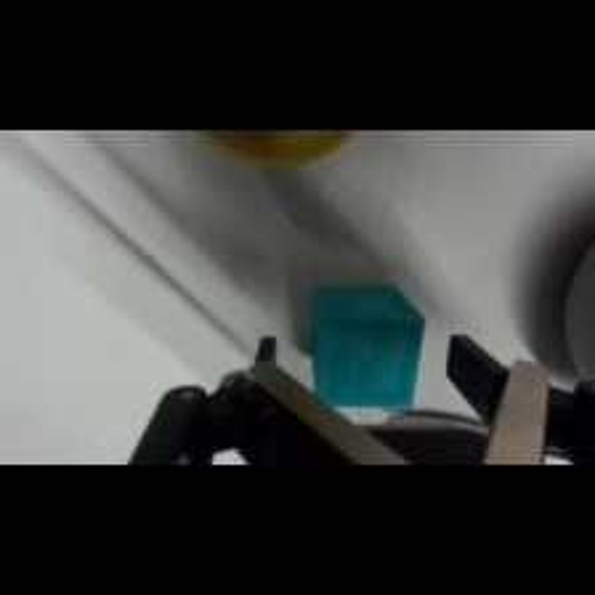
How much more remote from the camera is pixel <540, 341> than the cube at pixel <365, 346>?
1. 24 mm 2. 52 mm
2
Depth to pixel <11, 450>, please.
1. 159 mm 2. 257 mm
2
Checking: how far is pixel <410, 195> from my camera right now?
1. 122 mm 2. 294 mm 3. 457 mm 4. 189 mm
4
